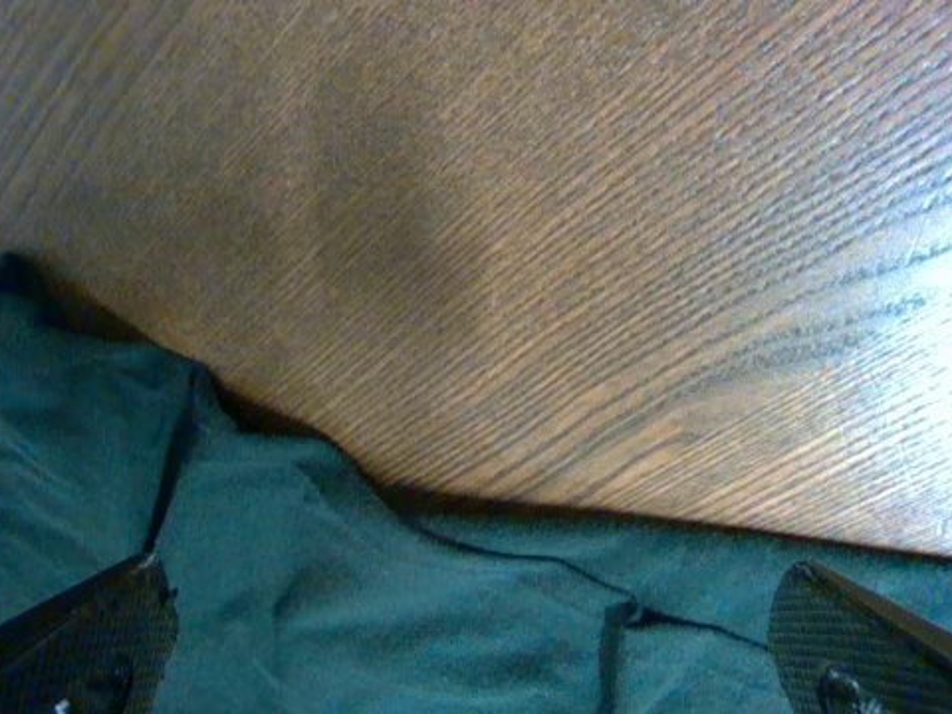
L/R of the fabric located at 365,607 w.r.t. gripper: Left
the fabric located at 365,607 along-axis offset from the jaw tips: 89 mm
